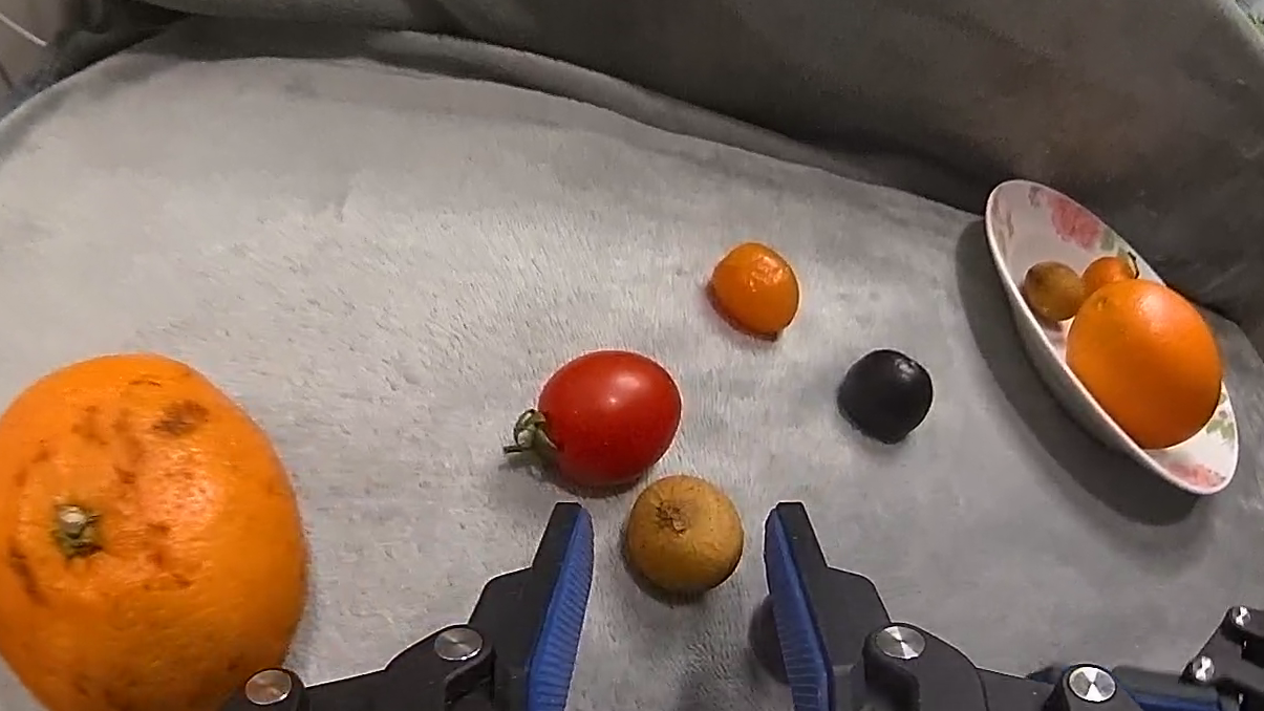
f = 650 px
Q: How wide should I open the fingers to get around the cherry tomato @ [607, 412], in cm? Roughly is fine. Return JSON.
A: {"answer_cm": 3}
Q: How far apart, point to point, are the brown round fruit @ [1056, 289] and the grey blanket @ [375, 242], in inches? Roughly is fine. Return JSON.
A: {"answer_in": 11}
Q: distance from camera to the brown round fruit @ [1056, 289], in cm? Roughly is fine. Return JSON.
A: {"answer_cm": 25}
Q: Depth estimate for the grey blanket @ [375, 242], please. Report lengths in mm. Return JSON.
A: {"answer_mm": 171}
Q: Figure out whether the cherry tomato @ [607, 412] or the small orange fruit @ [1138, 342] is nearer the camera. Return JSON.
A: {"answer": "cherry tomato"}
